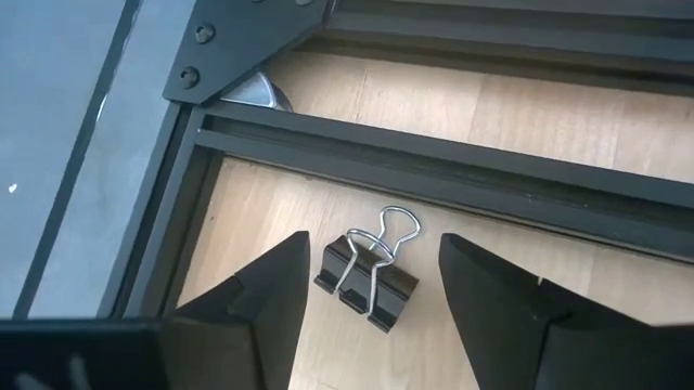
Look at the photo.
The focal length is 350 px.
**In the tool frame, what's the up-or-down component of the offset to the small black clip seen at 374,288 from the tool axis?**
1.5 centimeters down.

